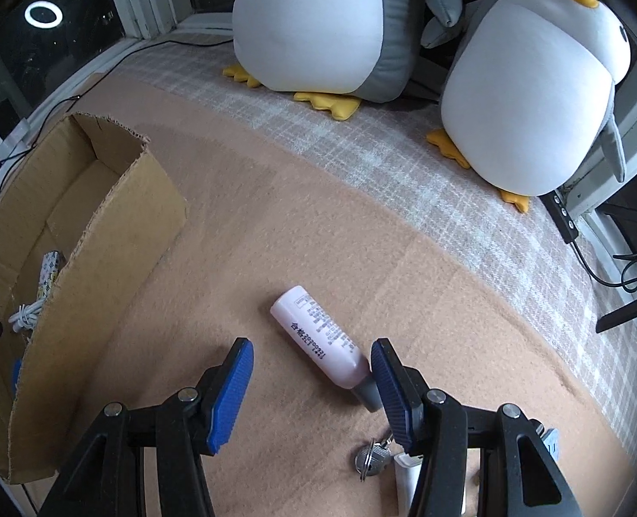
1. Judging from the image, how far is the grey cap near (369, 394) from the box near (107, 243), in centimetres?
14.0 centimetres.
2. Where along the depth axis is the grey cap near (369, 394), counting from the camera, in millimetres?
111 millimetres.
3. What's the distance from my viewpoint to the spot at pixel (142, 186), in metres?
0.099 metres.
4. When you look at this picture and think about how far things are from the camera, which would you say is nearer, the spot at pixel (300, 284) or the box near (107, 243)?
The box near (107, 243).
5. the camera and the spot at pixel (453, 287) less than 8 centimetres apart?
No.
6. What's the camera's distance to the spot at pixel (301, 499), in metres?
0.099 metres.
